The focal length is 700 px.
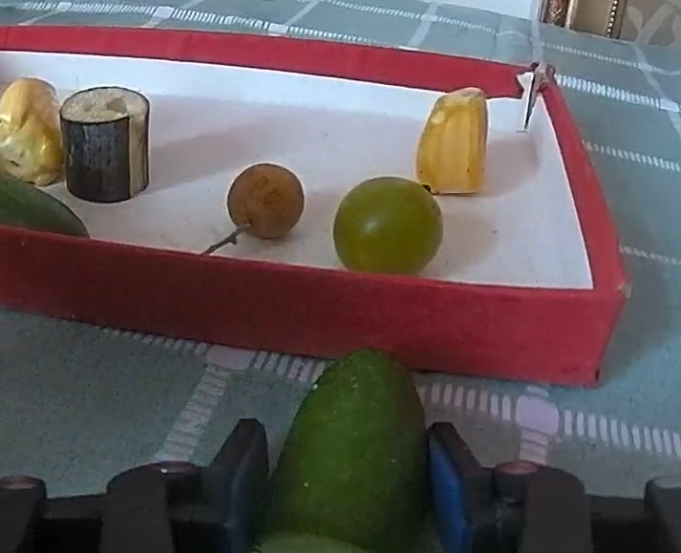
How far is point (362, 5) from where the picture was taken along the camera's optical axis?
56.3cm

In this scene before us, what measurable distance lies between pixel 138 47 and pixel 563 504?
1.089 ft

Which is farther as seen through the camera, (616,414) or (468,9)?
(468,9)

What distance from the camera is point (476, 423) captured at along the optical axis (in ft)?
0.627

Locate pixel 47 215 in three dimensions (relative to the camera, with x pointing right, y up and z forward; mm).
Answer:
(-90, 19, 206)

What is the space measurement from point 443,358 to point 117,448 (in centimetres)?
9.2

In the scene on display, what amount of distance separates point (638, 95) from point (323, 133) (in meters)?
0.254

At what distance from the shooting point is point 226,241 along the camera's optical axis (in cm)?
24.6

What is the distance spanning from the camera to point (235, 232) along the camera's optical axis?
9.90 inches

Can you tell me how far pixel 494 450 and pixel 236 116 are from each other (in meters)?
0.218

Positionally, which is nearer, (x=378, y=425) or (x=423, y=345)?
(x=378, y=425)

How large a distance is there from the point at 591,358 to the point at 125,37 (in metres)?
0.283

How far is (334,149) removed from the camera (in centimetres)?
31.5

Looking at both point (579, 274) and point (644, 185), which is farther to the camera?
point (644, 185)

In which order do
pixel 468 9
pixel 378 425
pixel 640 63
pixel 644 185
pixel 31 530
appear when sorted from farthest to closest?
pixel 468 9 > pixel 640 63 > pixel 644 185 > pixel 378 425 > pixel 31 530

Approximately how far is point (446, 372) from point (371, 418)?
74 millimetres

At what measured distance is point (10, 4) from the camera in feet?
1.669

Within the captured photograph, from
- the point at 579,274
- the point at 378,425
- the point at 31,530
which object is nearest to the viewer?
the point at 31,530

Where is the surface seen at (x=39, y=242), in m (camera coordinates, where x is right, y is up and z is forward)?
(-0.084, 0.009, 0.187)

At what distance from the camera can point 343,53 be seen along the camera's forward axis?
34.4cm

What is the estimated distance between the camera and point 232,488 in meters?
0.101

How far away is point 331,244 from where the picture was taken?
9.96 inches

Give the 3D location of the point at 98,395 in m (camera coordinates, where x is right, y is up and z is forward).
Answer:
(-0.066, -0.033, 0.187)
